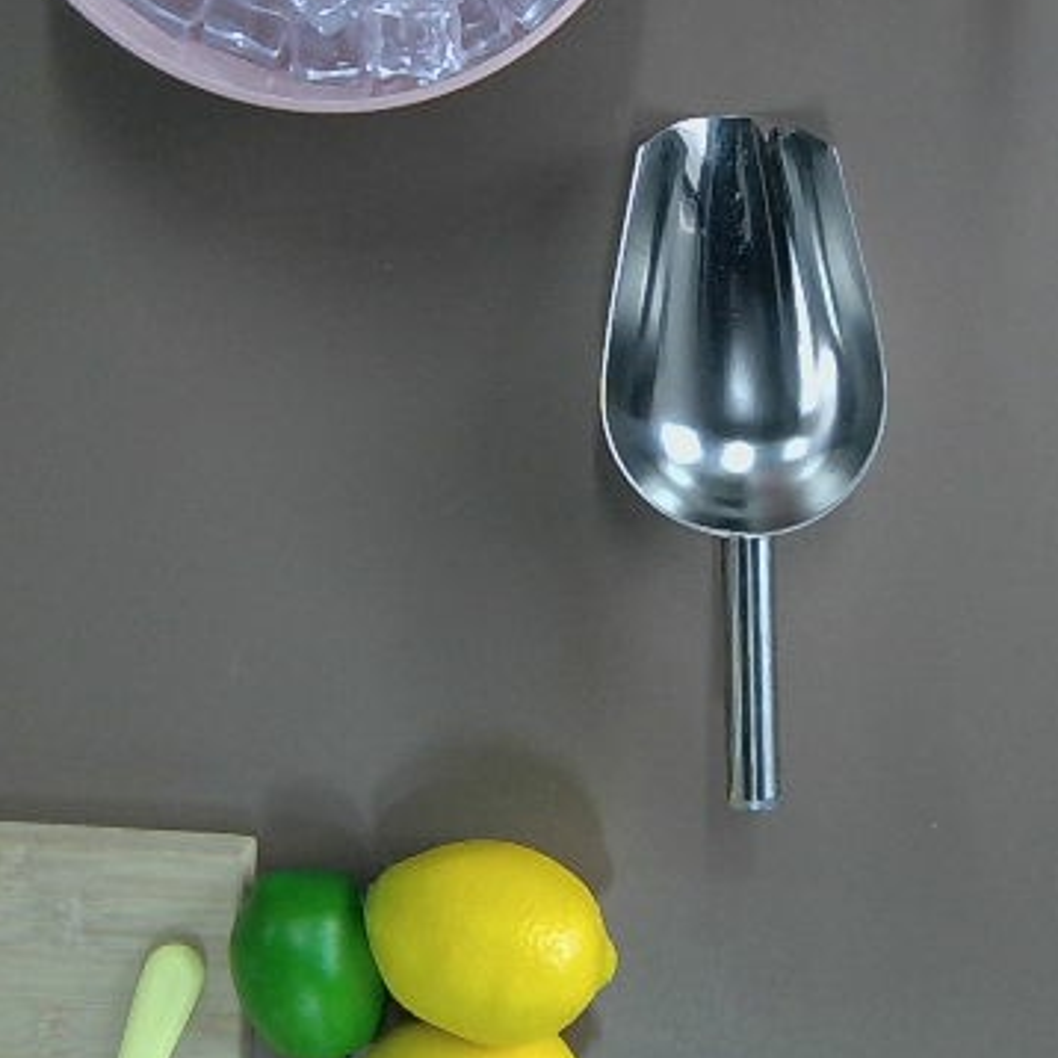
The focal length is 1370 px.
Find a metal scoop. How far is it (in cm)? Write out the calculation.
Location: (743, 362)
Edges: (608, 448), (861, 476)
Apparent size = √((861 − 608)² + (476 − 448)²) = 255 px
Physical size ≈ 8.7 cm
Distance from the camera = focal length × physical size ÷ apparent size = 1370 × 8.7 ÷ 255 = 46.7 cm
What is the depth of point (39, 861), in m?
0.50
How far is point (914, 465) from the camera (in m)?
0.51
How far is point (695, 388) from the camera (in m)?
0.47
